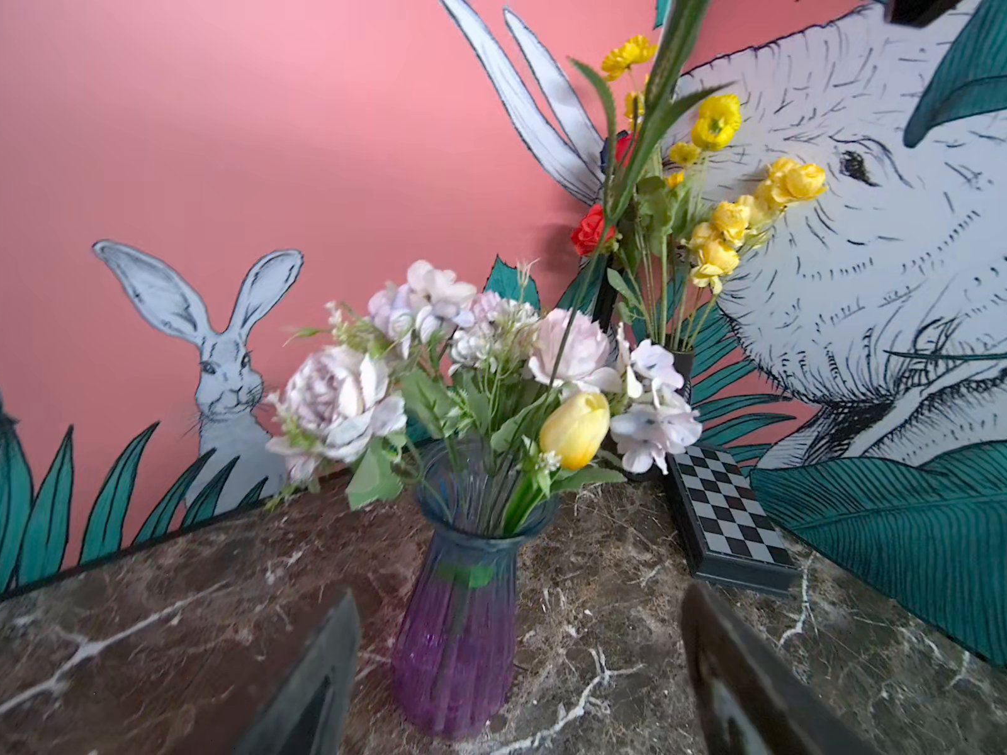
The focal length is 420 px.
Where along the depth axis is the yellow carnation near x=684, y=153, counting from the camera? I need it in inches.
Approximately 27.7in.

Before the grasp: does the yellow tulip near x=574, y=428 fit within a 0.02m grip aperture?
No.

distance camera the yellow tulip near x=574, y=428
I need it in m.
Approximately 0.226m.

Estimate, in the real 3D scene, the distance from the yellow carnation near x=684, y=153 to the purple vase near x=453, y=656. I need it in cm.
Approximately 73.6cm.

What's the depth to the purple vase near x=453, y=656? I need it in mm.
Approximately 309mm.

